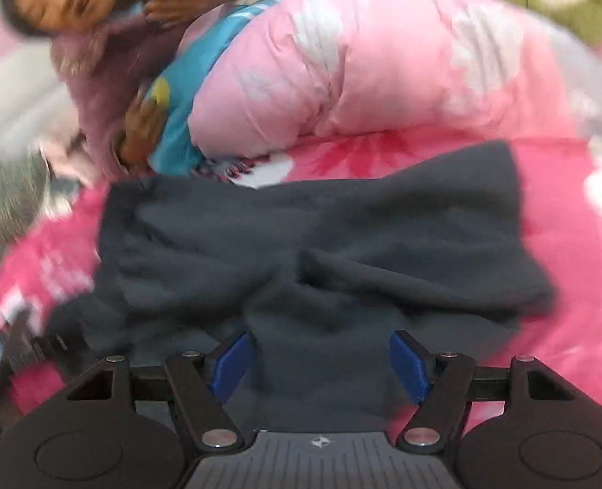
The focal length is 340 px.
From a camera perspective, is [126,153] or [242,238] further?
[126,153]

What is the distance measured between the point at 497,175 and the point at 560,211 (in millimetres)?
98

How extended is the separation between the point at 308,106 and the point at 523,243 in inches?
11.55

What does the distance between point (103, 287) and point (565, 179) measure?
525mm

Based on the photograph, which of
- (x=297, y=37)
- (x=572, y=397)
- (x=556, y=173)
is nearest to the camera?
(x=572, y=397)

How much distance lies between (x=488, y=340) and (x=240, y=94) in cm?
37.9

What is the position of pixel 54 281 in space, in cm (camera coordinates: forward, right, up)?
(40.4, -34.9, -4.8)

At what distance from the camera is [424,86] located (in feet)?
1.129

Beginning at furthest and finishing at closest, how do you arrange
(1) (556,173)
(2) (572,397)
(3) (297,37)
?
(3) (297,37) > (1) (556,173) > (2) (572,397)

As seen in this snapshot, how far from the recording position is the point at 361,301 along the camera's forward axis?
0.239 metres

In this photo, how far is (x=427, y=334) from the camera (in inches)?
8.45

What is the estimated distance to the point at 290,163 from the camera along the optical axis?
454mm

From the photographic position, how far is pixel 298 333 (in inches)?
9.26

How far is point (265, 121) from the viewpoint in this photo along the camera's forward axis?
1.379 ft

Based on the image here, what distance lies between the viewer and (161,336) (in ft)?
0.948

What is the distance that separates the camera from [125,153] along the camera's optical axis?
528 millimetres

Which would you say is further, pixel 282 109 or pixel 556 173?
pixel 282 109

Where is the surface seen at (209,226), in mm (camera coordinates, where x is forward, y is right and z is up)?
(337, -90, 18)

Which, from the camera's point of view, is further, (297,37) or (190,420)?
(297,37)

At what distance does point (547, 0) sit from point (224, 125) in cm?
43.2

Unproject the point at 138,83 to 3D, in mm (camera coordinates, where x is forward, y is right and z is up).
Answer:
(543, -298, 295)

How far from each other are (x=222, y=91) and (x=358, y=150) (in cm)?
19.1

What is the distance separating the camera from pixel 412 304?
0.230 meters
